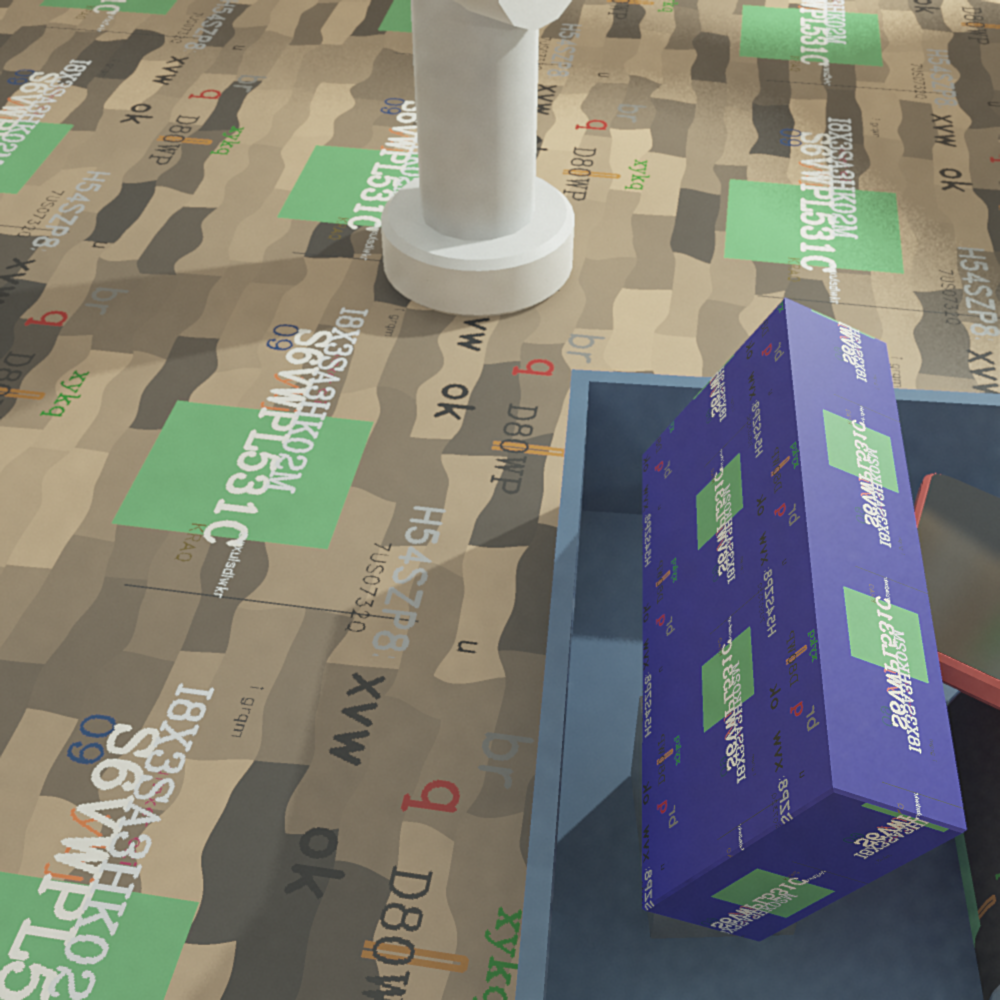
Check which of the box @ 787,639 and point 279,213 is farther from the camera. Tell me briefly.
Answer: Farther: point 279,213
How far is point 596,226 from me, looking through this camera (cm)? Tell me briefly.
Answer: Depth: 76.1 cm.
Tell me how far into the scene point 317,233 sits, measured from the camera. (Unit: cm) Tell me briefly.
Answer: Looks like 75.5 cm.
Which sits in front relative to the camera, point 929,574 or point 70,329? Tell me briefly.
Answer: Point 929,574, by the look of it.
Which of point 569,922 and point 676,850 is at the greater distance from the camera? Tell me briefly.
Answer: Point 569,922.
